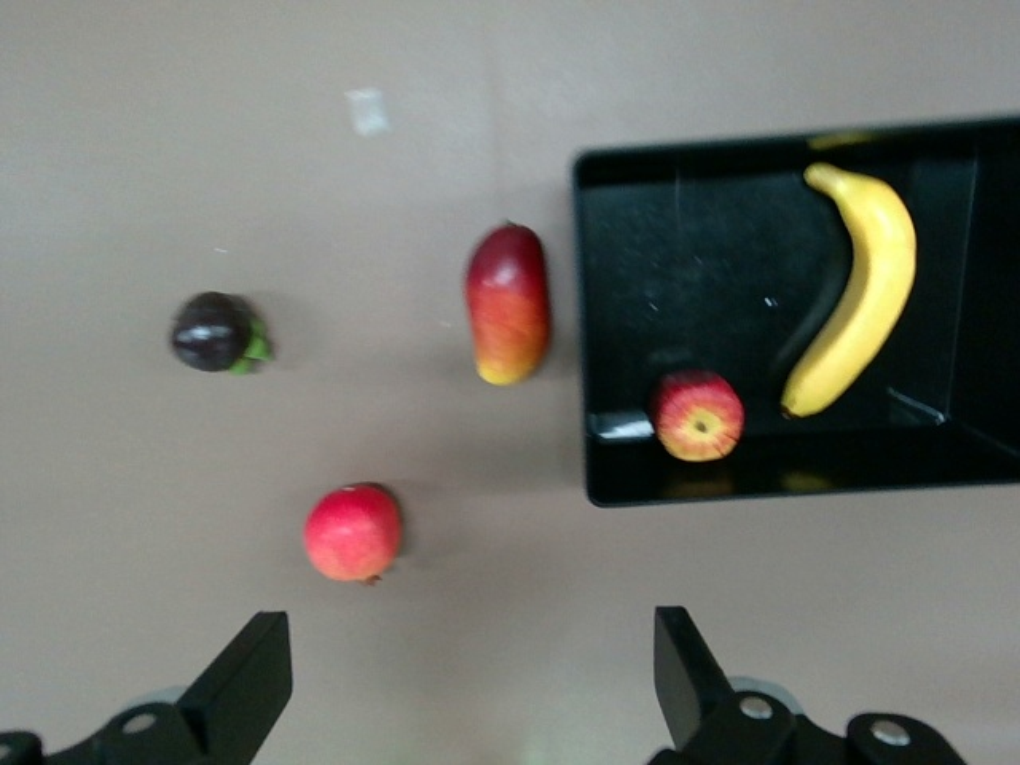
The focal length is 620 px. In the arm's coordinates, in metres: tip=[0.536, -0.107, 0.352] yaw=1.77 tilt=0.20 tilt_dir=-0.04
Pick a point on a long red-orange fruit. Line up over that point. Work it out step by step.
Long red-orange fruit: at (504, 279)
Spot straight below the gripper: (520, 356)
Error right in the image ≈ -0.011 m
Error up in the image ≈ 0.057 m
Image right, in the arm's axes = (cos(yaw), sin(yaw)) = (cos(1.77), sin(1.77)) = (-0.198, 0.980)
Image up, in the arm's axes = (-sin(yaw), cos(yaw)) = (-0.980, -0.198)
Move = error right * image right + error up * image up = -0.011 * (-0.198, 0.980) + 0.057 * (-0.980, -0.198) = (-0.054, -0.022) m
Goal = tip + move = (0.536, -0.107) + (-0.054, -0.022) = (0.482, -0.129) m
Length of the move = sqrt((-0.054)^2 + (-0.022)^2) = 0.058 m
Lined up before moving (within 0.02 m)? 0.058 >= 0.02, so no
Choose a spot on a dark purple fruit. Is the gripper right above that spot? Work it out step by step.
Dark purple fruit: at (211, 335)
Spot straight below the gripper: (520, 356)
Error right in the image ≈ -0.233 m
Error up in the image ≈ 0.018 m
Image right, in the arm's axes = (cos(yaw), sin(yaw)) = (cos(1.77), sin(1.77)) = (-0.198, 0.980)
Image up, in the arm's axes = (-sin(yaw), cos(yaw)) = (-0.980, -0.198)
Move = error right * image right + error up * image up = -0.233 * (-0.198, 0.980) + 0.018 * (-0.980, -0.198) = (0.028, -0.232) m
Goal = tip + move = (0.536, -0.107) + (0.028, -0.232) = (0.564, -0.339) m
Length of the move = sqrt(0.028^2 + (-0.232)^2) = 0.234 m
Lined up (within 0.02 m)? 0.234 >= 0.02, so no
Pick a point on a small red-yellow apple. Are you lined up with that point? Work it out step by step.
Small red-yellow apple: at (695, 407)
Spot straight below the gripper: (520, 356)
Error right in the image ≈ 0.128 m
Error up in the image ≈ -0.036 m
Image right, in the arm's axes = (cos(yaw), sin(yaw)) = (cos(1.77), sin(1.77)) = (-0.198, 0.980)
Image up, in the arm's axes = (-sin(yaw), cos(yaw)) = (-0.980, -0.198)
Move = error right * image right + error up * image up = 0.128 * (-0.198, 0.980) + (-0.036) * (-0.980, -0.198) = (0.010, 0.133) m
Goal = tip + move = (0.536, -0.107) + (0.010, 0.133) = (0.546, 0.026) m
Length of the move = sqrt(0.010^2 + 0.133^2) = 0.133 m
Lined up (within 0.02 m)? 0.133 >= 0.02, so no
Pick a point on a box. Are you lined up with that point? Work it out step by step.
Box: at (713, 262)
Spot straight below the gripper: (520, 356)
Error right in the image ≈ 0.151 m
Error up in the image ≈ 0.063 m
Image right, in the arm's axes = (cos(yaw), sin(yaw)) = (cos(1.77), sin(1.77)) = (-0.198, 0.980)
Image up, in the arm's axes = (-sin(yaw), cos(yaw)) = (-0.980, -0.198)
Move = error right * image right + error up * image up = 0.151 * (-0.198, 0.980) + 0.063 * (-0.980, -0.198) = (-0.092, 0.136) m
Goal = tip + move = (0.536, -0.107) + (-0.092, 0.136) = (0.444, 0.029) m
Length of the move = sqrt((-0.092)^2 + 0.136^2) = 0.164 m
Lined up (within 0.02 m)? 0.164 >= 0.02, so no
